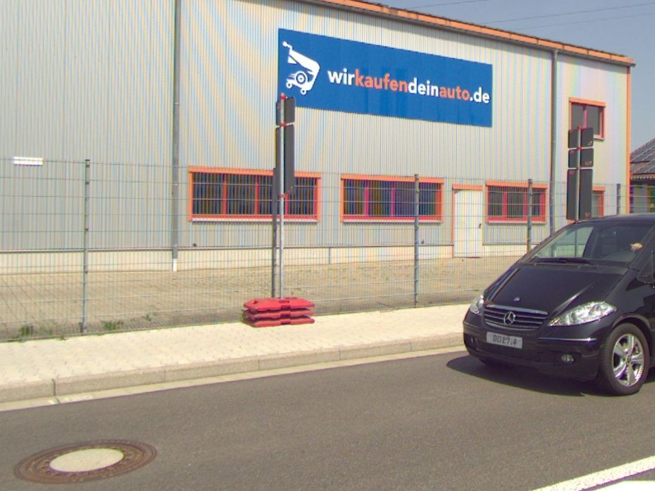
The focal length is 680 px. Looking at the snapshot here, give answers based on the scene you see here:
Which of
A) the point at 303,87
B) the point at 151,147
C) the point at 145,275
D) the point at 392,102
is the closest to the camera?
the point at 145,275

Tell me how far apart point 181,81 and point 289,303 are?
393 inches

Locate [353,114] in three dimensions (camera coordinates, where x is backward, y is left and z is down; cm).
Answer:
(-1995, -79, -379)

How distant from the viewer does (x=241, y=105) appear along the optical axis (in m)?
18.2

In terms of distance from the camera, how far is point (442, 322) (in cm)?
903

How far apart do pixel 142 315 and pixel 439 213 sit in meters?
13.7

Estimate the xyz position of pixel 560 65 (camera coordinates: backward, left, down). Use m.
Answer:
(-24.18, -8.56, -6.36)

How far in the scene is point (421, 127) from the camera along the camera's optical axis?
21.2 meters

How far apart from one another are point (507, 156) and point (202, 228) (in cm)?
1118

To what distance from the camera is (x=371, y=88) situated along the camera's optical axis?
66.2 feet

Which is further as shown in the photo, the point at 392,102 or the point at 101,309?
the point at 392,102

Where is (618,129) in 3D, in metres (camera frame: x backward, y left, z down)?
(-26.00, -11.52, -4.40)

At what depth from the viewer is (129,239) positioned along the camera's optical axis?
16914 millimetres

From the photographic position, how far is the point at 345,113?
19.8 m

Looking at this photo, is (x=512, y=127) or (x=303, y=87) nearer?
(x=303, y=87)

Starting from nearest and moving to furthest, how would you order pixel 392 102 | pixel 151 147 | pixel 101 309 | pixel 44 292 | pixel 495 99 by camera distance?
pixel 101 309 → pixel 44 292 → pixel 151 147 → pixel 392 102 → pixel 495 99

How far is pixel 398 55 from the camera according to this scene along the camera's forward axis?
67.5 ft

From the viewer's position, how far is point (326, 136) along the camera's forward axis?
19.5 m

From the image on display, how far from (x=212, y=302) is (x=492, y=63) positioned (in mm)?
15377

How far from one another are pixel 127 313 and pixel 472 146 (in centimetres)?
1527

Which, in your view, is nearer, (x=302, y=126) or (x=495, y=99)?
(x=302, y=126)

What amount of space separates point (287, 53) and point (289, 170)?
1060cm

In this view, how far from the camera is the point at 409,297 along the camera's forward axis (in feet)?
38.6
